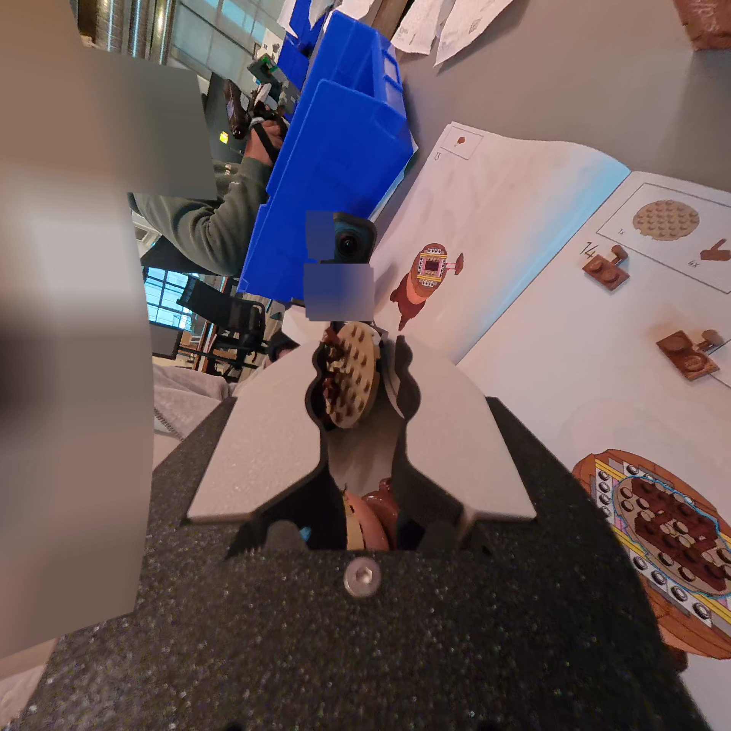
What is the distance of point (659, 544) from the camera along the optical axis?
10.0 cm

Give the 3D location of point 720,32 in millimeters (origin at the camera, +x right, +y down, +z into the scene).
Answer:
(132, -124, 114)

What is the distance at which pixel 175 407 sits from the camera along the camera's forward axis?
29.1 centimetres

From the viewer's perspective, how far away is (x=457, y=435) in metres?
0.080

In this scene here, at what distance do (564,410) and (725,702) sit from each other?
0.088 m

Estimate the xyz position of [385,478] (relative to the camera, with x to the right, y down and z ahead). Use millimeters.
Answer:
(14, 77, 208)

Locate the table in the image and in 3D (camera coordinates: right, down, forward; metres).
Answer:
(554,79), at (0.114, -0.173, 0.186)

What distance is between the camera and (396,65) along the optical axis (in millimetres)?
334

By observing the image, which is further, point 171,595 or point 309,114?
point 309,114

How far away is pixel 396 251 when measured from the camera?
298 mm

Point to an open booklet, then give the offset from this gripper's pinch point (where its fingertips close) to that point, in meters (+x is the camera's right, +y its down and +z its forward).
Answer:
(514, 245), offset (0.083, -0.055, 0.024)

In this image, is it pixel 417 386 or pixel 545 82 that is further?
pixel 545 82

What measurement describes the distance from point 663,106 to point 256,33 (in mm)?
7231

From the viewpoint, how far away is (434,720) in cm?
3.7

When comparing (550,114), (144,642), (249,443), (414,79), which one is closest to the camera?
(144,642)

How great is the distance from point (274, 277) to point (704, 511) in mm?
434

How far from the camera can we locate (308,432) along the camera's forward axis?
8.0 cm

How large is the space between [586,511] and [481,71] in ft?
1.102

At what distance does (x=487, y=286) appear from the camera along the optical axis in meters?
0.179
